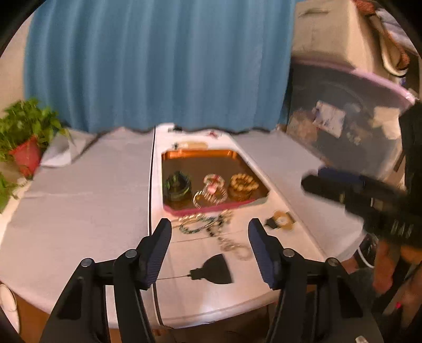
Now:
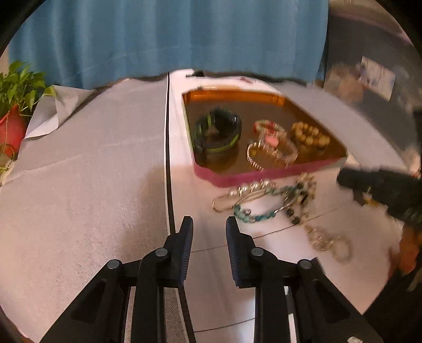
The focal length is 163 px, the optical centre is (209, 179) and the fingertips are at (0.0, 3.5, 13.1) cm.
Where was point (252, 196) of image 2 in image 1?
[190, 221]
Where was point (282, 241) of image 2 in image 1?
[201, 244]
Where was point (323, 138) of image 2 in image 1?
[254, 184]
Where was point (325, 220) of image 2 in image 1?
[235, 235]
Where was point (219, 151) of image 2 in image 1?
[177, 197]
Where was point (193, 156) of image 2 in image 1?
[163, 200]
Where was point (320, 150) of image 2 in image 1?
[247, 193]
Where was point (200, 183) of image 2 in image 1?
[166, 213]
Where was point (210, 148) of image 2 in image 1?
[172, 195]
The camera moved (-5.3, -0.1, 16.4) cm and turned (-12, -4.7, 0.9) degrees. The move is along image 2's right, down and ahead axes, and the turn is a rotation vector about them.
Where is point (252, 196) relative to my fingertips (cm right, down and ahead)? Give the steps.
Same point in image 1: (190, 221)
Lens distortion: small
With the camera's turn undone = (190, 221) rotated by (12, 4.7, -0.9) degrees = (204, 186)
Disparity in x = 204 − 252 = -48 px
Pixels from centre = 204 − 209 = -5 px
Depth = (focal length × move right − pixels from centre × move ahead) / disparity = (163 × (-5.3) − (-5) × 16.4) / (-48) = (-863.9 − (-82)) / (-48) = -781.9 / (-48) = 16.3 cm
Right of the camera = (x − centre x) × depth / focal length = (252 − 209) × 16.3 / 163 = 4.3 cm
Down from the camera = (y − centre y) × depth / focal length = (196 − 179) × 16.3 / 163 = 1.7 cm
From the fingertips = (right, down, depth) − fingertips = (4.3, 1.7, 16.3) − (0.0, 3.5, 13.1) = (4.3, -1.8, 3.2) cm
Between the fingers? no
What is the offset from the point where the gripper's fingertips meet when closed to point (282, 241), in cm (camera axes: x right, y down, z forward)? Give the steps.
Same point in image 1: (201, 244)
Lens distortion: too large to triangulate
Depth by eye ≈ 12.6 cm
Right of the camera ≈ 6.4 cm
Down from the camera ≈ 5.5 cm
From the fingertips = (right, down, depth) − fingertips = (6.4, 5.5, 12.6) − (0.0, 3.5, 13.1) = (6.4, 2.0, -0.5) cm
Between the fingers? no
